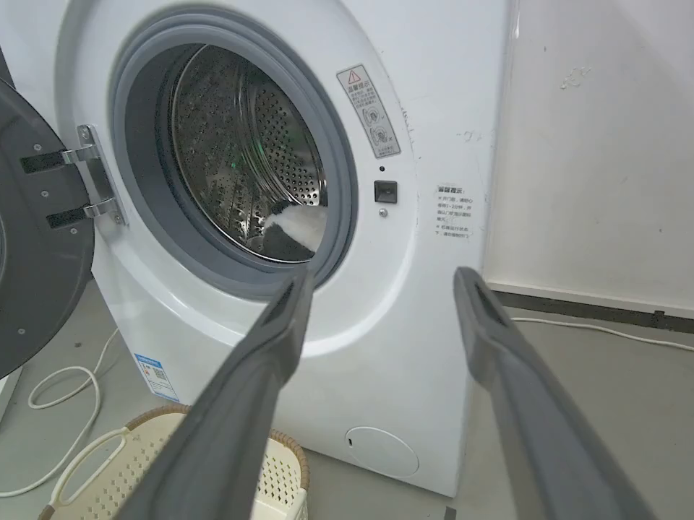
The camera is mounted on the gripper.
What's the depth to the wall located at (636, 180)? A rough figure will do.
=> The distance between the lens and the wall located at (636, 180) is 657 millimeters.
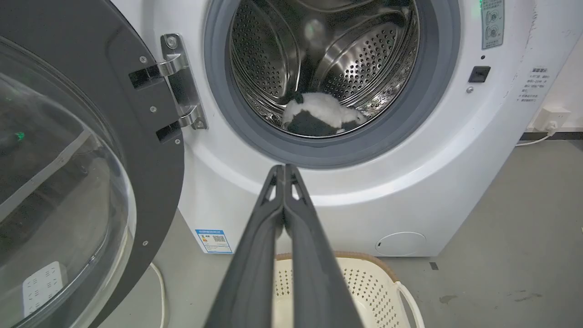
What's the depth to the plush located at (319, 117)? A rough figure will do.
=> The distance between the lens and the plush located at (319, 117) is 486 millimeters.
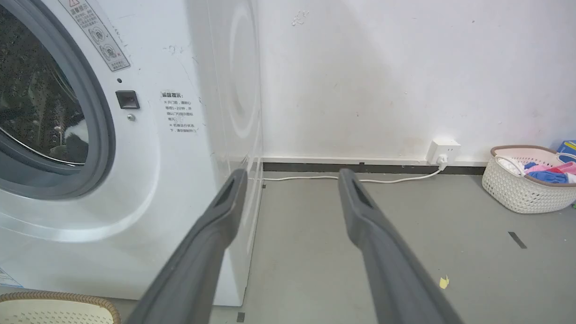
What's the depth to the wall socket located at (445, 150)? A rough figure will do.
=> The distance between the lens and the wall socket located at (445, 150) is 851 millimeters.
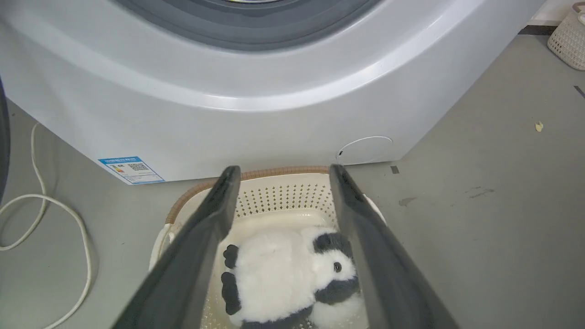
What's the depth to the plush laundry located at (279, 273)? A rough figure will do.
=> The distance between the lens and the plush laundry located at (279, 273) is 307 millimeters.
